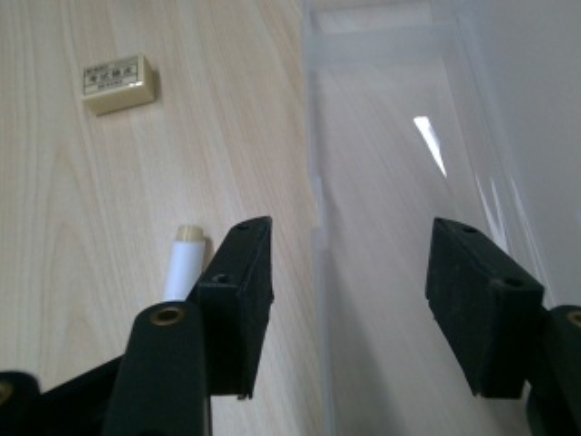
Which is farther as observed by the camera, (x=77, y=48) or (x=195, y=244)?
(x=77, y=48)

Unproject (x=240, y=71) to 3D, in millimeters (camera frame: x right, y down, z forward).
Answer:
(-25, -75, 204)

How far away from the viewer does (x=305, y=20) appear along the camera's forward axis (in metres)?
0.212

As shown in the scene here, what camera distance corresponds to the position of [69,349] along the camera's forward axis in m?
0.157

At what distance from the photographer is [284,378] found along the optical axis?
0.464 feet

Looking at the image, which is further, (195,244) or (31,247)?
(31,247)

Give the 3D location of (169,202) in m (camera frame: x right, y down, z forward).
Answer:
(-0.053, -0.007, 0.178)

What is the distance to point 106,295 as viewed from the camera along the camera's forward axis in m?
0.164

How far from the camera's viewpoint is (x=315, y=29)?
21.0 cm

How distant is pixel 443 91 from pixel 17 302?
0.209 metres

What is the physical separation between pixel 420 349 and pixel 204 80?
16.3cm

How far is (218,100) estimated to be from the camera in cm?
19.8

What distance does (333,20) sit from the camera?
21.1 centimetres

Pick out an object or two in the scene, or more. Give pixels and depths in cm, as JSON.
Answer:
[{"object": "white pen", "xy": [184, 264], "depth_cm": 15.2}, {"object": "small eraser", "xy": [117, 84], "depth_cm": 19.4}]

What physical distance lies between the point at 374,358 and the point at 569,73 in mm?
160

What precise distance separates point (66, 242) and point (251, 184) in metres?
0.084

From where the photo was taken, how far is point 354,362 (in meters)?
0.140

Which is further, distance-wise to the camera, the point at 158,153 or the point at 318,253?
the point at 158,153
